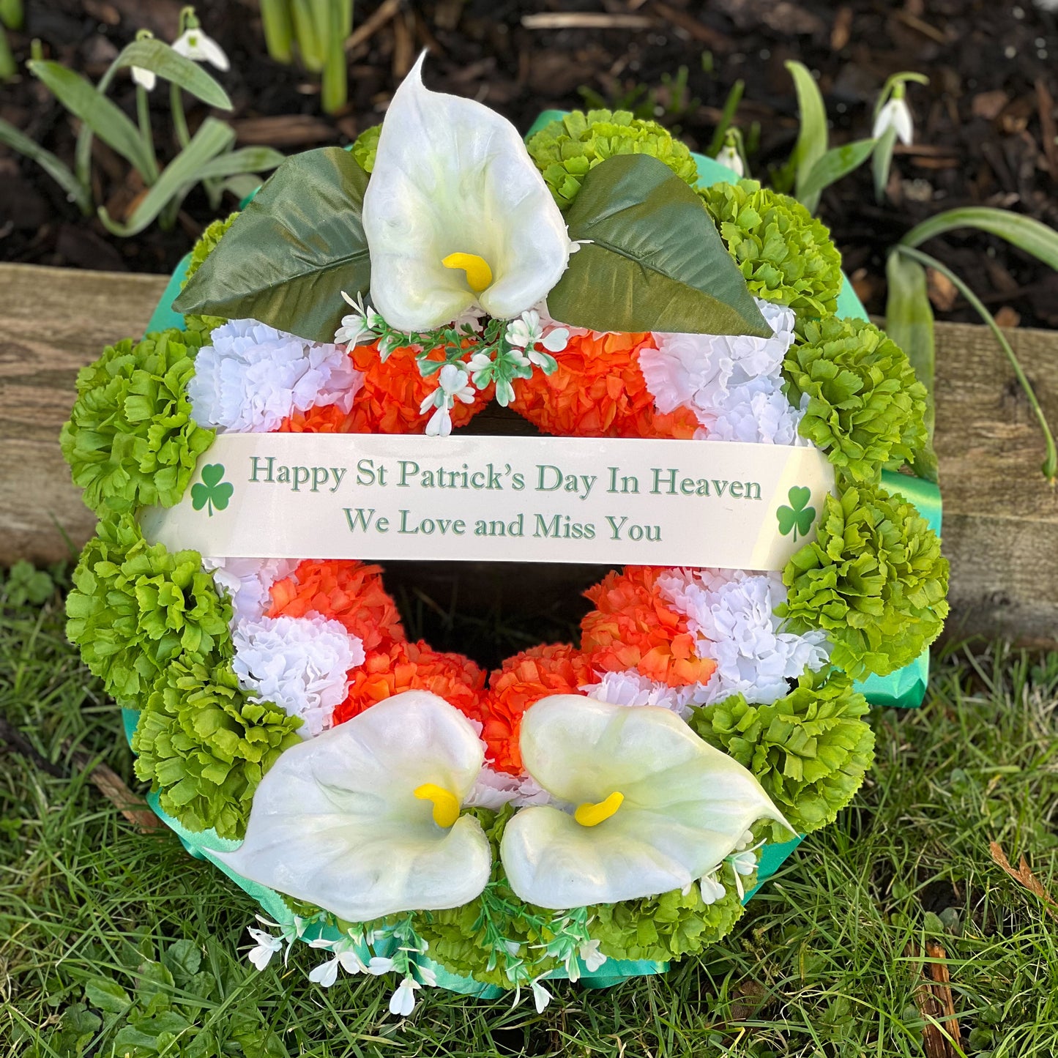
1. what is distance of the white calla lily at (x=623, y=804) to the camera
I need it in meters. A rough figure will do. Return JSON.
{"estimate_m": 0.59}
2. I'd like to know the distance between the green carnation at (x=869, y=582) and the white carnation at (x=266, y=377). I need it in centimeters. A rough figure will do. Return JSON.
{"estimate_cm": 26}
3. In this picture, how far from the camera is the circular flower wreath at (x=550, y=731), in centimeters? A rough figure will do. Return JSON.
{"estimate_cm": 59}
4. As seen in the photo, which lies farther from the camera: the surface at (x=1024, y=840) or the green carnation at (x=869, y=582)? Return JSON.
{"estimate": "surface at (x=1024, y=840)"}
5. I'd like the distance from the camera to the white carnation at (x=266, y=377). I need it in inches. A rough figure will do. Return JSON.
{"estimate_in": 25}
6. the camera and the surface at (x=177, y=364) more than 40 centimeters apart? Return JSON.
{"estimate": true}
